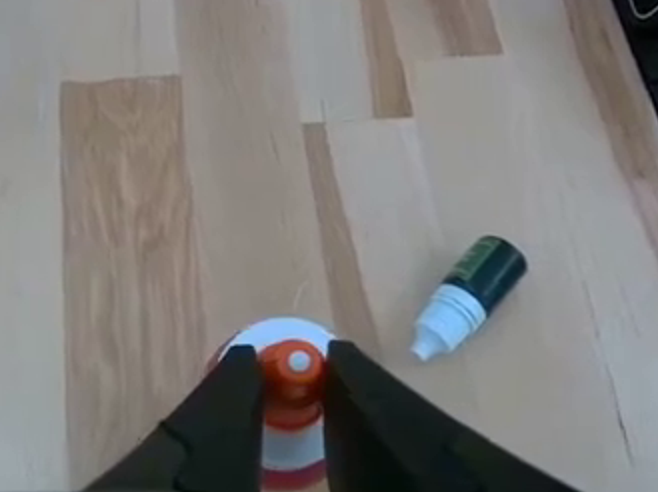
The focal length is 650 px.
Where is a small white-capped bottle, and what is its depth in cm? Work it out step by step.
Position in the image: (481, 281)
Endpoints: (418, 354), (511, 244)
Apparent span = √((511 − 418)² + (354 − 244)²) = 144 px
Physical span ≈ 4.8 cm
Depth = focal length × physical span ÷ apparent span = 650 × 4.8 ÷ 144 = 21.7 cm
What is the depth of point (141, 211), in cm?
23.1
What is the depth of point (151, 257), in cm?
22.5
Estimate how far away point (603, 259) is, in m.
0.232
